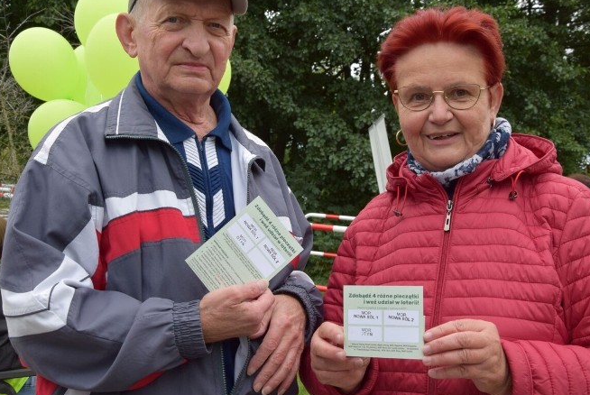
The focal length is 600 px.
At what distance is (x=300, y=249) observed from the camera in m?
1.54

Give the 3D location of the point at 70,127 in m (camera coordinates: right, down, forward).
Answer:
(-0.59, -0.18, 1.57)

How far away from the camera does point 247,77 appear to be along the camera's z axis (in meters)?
9.93

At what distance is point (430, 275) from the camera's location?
158cm

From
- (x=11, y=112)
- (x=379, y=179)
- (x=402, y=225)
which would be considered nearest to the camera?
(x=402, y=225)

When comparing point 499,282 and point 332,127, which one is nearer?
point 499,282

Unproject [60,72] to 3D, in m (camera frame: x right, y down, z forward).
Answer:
(-1.87, -1.00, 4.74)

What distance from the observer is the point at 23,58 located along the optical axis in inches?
181

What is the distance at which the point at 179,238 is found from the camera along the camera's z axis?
5.19ft

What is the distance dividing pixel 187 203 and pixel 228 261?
0.21 metres

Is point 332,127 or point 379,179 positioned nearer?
point 379,179

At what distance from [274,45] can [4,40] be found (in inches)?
176

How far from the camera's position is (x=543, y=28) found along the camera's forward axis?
11.3 metres

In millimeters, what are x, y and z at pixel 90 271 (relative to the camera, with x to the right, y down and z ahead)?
(-507, 184, 1492)

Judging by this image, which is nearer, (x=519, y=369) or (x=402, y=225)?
(x=519, y=369)

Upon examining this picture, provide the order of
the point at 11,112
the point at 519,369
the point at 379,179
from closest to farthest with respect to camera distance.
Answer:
the point at 519,369, the point at 379,179, the point at 11,112

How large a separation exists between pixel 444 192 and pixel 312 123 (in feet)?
30.3

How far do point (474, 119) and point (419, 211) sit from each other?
29 cm

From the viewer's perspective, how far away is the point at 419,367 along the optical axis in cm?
155

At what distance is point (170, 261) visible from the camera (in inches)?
61.5

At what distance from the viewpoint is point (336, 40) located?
10.4 meters

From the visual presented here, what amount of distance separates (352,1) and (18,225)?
955cm

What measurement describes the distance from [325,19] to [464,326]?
32.0ft
